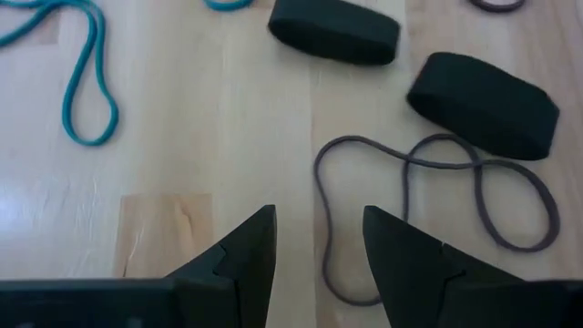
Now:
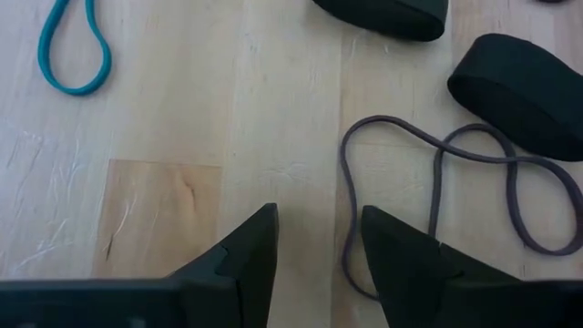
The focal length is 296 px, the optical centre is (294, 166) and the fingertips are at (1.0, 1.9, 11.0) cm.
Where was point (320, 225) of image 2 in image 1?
[300, 240]
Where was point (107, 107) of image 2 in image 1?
[118, 152]
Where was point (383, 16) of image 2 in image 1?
[342, 48]
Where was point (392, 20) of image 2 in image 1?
[350, 50]
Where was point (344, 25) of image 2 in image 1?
[311, 57]
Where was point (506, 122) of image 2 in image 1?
[464, 130]
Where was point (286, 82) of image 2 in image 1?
[263, 114]
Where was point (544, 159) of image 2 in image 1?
[508, 161]
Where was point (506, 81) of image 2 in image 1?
[456, 94]
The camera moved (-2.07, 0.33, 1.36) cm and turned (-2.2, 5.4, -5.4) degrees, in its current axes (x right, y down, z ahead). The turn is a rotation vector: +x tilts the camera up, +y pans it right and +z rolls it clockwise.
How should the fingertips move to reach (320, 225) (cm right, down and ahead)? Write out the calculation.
In image 1: (300, 240)
Lens distortion: small
Without the rotation = (300, 240) rotated by (2.2, -5.4, 5.4) degrees = (266, 227)
Shift in x = 266 - 320 = -54 px
Pixels from centre = 266 - 294 = -28 px
Depth = (focal length * move right - pixels from centre * move ahead) / shift = (296 * (-2.07) - (-28) * 1.36) / (-54) = (-612.72 - (-38.08)) / (-54) = -574.64 / (-54) = 10.6 cm
Right of the camera = (x - centre x) * depth / focal length = (320 - 294) * 10.6 / 296 = 0.9 cm
Down from the camera = (y - centre y) * depth / focal length = (225 - 166) * 10.6 / 296 = 2.1 cm
From the fingertips = (right, down, depth) - fingertips = (0.9, 2.1, 10.6) - (1.0, 1.9, 11.0) = (-0.1, 0.2, -0.4) cm
Would the fingertips close on that exact spot? yes
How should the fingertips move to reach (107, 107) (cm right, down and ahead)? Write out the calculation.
In image 1: (118, 152)
Lens distortion: small
Without the rotation = (118, 152) rotated by (2.2, -5.4, 5.4) degrees = (80, 120)
Shift in x = 80 - 107 = -27 px
Pixels from centre = 80 - 294 = -214 px
Depth = (focal length * move right - pixels from centre * move ahead) / shift = (296 * (-2.07) - (-214) * 1.36) / (-27) = (-612.72 - (-291.04)) / (-27) = -321.68 / (-27) = 11.9 cm
Right of the camera = (x - centre x) * depth / focal length = (107 - 294) * 11.9 / 296 = -7.5 cm
Down from the camera = (y - centre y) * depth / focal length = (107 - 166) * 11.9 / 296 = -2.4 cm
From the fingertips = (right, down, depth) - fingertips = (-7.5, -2.4, 11.9) - (1.0, 1.9, 11.0) = (-8.5, -4.3, 0.9) cm
Would the fingertips close on that exact spot? no
